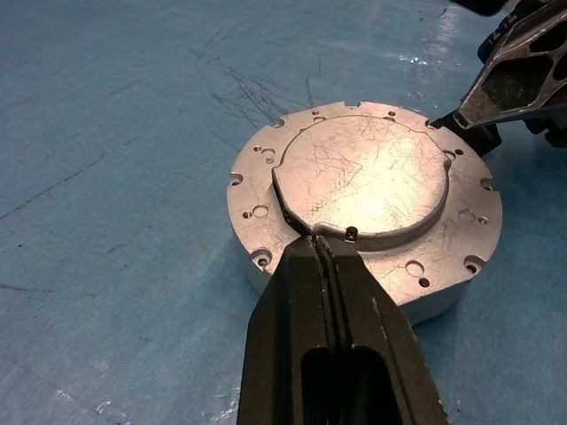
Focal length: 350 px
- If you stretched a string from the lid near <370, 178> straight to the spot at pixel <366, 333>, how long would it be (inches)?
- 2.6 in
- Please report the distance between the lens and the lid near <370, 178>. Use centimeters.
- Roughly 11.8 cm from the viewpoint.
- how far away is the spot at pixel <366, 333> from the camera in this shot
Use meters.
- Roughly 0.061 m from the viewpoint.
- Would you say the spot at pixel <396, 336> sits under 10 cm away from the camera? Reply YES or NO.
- YES
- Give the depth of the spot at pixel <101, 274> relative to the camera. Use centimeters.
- It's 13.6 cm away.
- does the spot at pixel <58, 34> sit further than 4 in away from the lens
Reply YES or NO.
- YES
